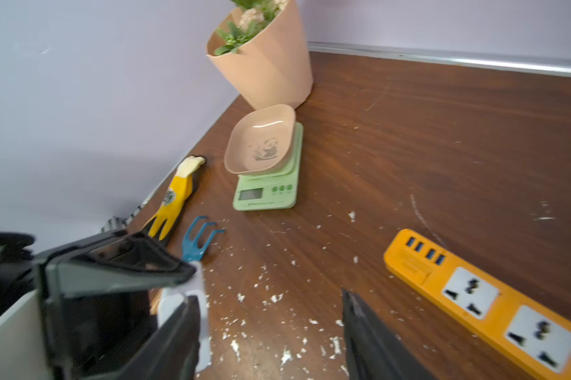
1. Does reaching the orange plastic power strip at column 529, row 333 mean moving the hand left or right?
right
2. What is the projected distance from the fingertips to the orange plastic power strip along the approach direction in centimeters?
5.8 centimetres
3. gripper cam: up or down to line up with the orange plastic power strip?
down
